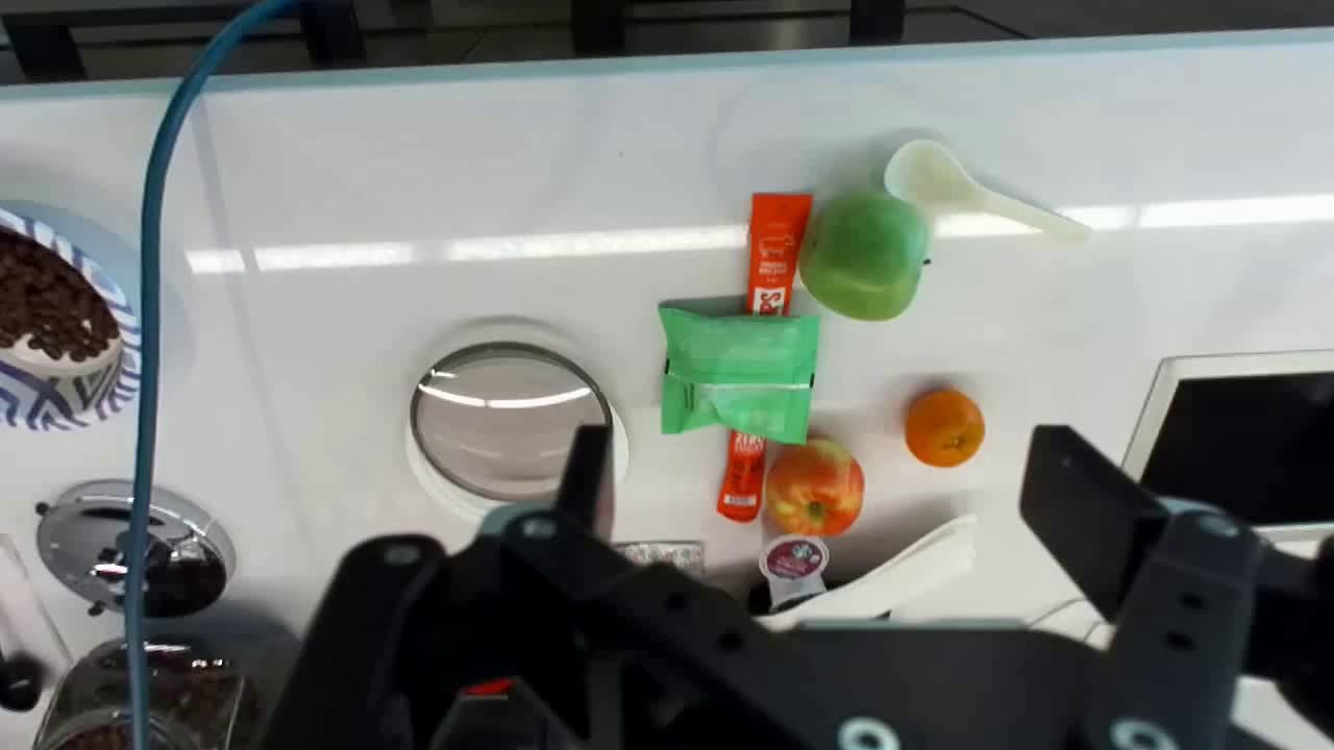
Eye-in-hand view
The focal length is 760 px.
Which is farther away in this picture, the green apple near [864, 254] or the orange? For the green apple near [864, 254] versus the orange, the deeper object is the orange.
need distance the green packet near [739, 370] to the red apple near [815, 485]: The distance from the green packet to the red apple near [815, 485] is 10.6 centimeters.
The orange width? For the orange, the width is 5.4 centimeters.
